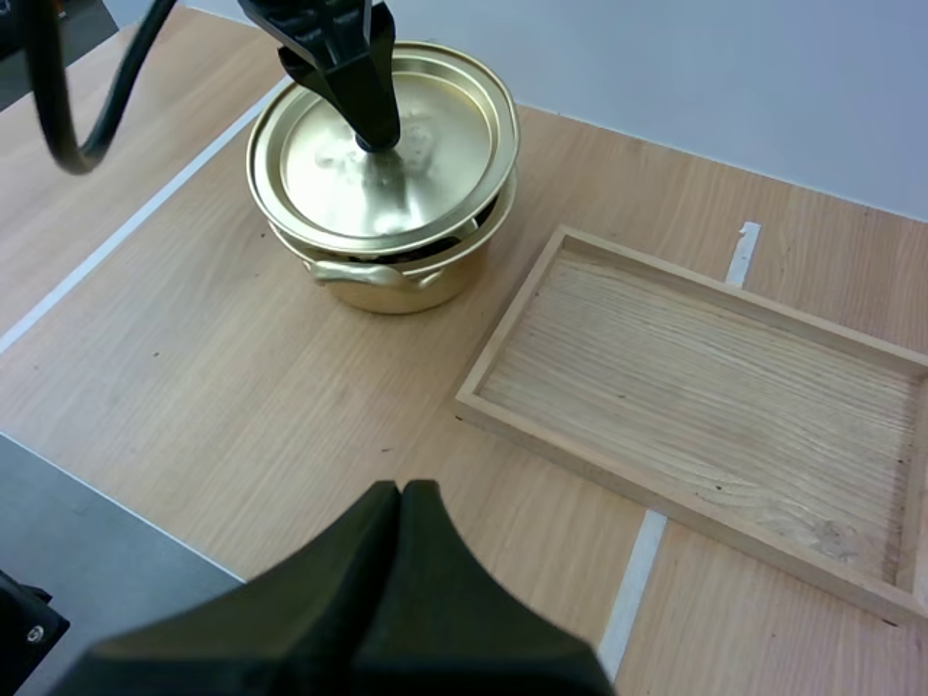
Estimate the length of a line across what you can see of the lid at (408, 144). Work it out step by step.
Physical size ≈ 16.7 cm
Edge pixels: (258, 204), (512, 103)
Size in pixels = √((512 - 258)² + (204 - 103)²) = 273 px
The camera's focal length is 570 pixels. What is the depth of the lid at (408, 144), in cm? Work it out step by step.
Distance from the camera = focal length × physical size / size in pixels = 570 × 16.7 / 273 = 34.9 cm
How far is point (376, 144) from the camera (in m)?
0.312
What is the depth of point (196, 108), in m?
0.530
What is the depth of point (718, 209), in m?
0.447
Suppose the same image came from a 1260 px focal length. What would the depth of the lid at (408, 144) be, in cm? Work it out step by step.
Distance from the camera = focal length × physical size / size in pixels = 1260 × 16.7 / 273 = 77.1 cm
